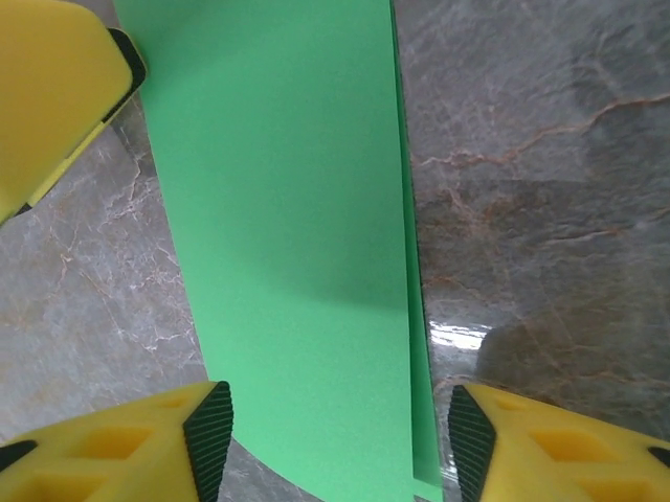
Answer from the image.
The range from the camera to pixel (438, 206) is 9.1 cm.
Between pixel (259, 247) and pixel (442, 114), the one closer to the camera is pixel (442, 114).
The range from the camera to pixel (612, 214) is 7.2 cm.
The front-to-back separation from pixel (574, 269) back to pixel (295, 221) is 3.6 cm.
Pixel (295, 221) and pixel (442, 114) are 5.0 cm apart.
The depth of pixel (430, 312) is 10.0 cm.
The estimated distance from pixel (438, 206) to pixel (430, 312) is 2.7 cm.
